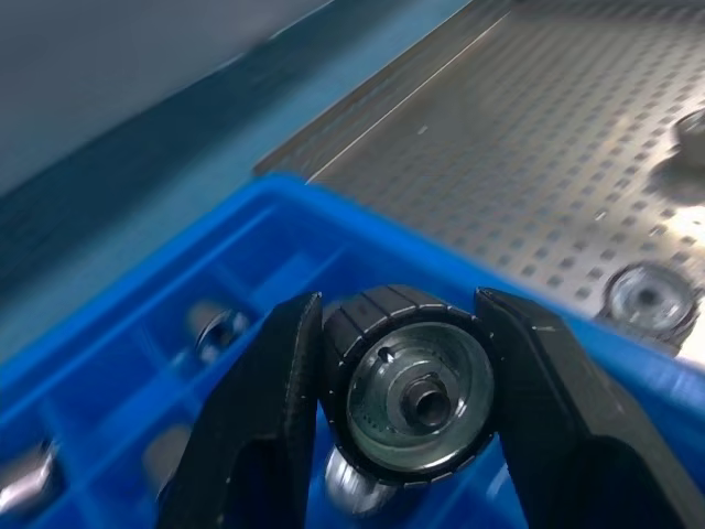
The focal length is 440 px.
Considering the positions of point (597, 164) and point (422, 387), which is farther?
point (597, 164)

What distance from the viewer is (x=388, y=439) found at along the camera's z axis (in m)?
0.085

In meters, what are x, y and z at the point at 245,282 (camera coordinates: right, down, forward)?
(-0.061, 0.008, 0.239)

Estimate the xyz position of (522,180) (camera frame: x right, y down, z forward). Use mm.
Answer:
(110, -58, 283)

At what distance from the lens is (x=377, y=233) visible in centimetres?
20.4

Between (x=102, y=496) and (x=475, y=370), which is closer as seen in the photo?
(x=475, y=370)

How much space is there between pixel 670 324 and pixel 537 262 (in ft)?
0.223

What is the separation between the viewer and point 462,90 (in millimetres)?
371

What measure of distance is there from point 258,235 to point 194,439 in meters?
0.183

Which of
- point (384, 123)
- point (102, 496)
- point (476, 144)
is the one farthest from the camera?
point (384, 123)

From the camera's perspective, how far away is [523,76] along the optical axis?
14.33 inches

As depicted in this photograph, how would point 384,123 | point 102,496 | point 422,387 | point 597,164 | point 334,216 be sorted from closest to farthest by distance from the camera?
point 422,387 → point 102,496 → point 334,216 → point 597,164 → point 384,123

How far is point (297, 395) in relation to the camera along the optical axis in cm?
6.7

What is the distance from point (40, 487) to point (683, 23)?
1.760ft

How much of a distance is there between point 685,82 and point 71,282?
48.1 centimetres

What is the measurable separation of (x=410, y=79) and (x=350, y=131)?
0.268 ft

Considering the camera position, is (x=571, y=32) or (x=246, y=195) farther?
(x=571, y=32)

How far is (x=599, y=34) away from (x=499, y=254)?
272 mm

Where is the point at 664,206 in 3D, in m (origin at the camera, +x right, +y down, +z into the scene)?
(0.175, -0.035, 0.242)

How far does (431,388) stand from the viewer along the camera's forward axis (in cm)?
8.1

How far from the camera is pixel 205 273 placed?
22.7cm

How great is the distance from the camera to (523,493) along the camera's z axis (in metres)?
0.075

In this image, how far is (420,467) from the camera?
0.084m
